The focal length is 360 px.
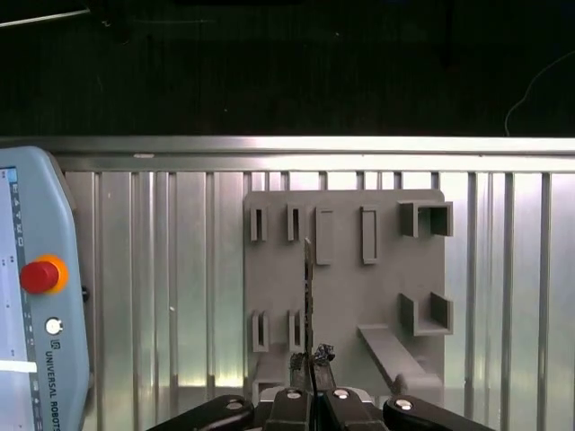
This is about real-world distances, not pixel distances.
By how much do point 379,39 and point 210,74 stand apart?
57.2 centimetres

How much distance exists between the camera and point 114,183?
373mm

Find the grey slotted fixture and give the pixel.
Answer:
[377, 279]

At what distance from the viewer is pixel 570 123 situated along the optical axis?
1186mm

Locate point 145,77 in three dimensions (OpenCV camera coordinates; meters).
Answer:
(-0.469, -0.475, 1.175)

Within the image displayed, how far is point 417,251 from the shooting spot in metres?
0.370

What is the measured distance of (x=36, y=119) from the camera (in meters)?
1.184

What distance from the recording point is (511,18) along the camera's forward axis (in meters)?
1.175

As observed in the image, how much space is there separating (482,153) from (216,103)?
0.965 m

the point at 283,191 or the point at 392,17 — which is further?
the point at 392,17

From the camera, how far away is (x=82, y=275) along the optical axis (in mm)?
374

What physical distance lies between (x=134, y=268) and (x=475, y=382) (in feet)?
1.269

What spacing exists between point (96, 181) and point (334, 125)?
0.920 m

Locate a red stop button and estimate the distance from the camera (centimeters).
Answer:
(40, 274), 31.5 centimeters

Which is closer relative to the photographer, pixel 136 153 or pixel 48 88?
pixel 136 153

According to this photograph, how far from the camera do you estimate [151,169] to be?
37.4 cm

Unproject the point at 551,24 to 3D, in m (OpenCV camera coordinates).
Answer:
(0.884, -0.654, 1.177)

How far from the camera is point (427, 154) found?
376 mm

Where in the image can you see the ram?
[307,297]

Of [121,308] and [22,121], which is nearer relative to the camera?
[121,308]
